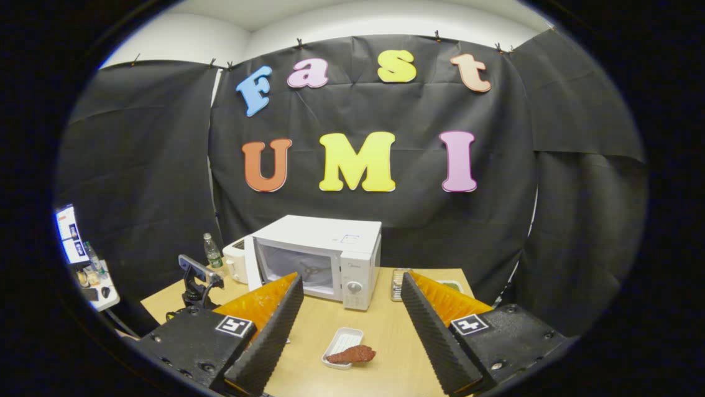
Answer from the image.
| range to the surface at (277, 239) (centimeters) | 60 |
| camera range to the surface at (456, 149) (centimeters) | 76 |
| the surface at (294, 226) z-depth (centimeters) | 73 |
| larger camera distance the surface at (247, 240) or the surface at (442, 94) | surface at (442, 94) |
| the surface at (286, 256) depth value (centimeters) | 68 |
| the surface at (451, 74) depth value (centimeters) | 69 |
